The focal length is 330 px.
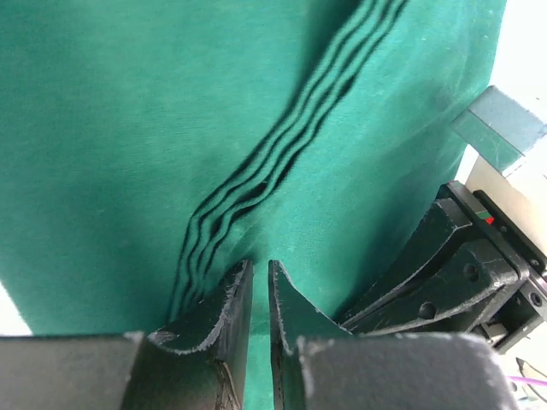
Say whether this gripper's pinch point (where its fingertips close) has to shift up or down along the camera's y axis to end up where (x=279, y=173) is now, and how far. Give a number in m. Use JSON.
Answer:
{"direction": "up", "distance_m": 0.037}

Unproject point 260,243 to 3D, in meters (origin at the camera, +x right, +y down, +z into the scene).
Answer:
(-0.008, 0.015, 0.142)

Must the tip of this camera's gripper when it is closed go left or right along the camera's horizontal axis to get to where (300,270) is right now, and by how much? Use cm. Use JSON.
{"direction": "right", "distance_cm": 1.9}

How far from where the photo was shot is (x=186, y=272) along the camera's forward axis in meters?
0.12

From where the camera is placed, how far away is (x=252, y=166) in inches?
4.67

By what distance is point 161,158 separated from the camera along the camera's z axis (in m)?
0.09

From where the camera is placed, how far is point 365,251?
0.21m

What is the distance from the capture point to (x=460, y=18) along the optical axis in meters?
0.15

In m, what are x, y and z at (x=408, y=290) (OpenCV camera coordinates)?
(0.072, 0.046, 0.184)

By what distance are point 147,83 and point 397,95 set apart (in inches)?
4.67

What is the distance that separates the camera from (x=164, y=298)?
0.12 m

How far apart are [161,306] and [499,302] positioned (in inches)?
5.91

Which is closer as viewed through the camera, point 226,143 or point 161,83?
point 161,83

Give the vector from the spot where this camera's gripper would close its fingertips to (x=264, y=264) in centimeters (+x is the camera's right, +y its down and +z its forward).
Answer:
(0.2, 0.1, 0.4)

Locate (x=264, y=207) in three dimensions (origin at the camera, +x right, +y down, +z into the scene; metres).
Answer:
(-0.006, 0.000, 0.132)

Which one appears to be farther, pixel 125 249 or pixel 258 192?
pixel 258 192

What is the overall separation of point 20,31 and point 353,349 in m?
0.08

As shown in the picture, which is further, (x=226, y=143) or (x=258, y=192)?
(x=258, y=192)

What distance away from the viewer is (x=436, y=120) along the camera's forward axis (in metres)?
0.19

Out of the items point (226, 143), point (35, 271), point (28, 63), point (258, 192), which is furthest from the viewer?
point (258, 192)

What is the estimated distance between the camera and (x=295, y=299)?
0.10 metres

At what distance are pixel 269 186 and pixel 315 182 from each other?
0.090ft

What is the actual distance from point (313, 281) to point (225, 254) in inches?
2.84

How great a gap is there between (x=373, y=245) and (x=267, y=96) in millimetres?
138

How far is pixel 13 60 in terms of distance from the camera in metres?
0.06

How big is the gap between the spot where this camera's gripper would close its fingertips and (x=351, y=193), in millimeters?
61

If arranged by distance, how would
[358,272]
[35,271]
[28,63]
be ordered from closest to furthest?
[28,63] → [35,271] → [358,272]
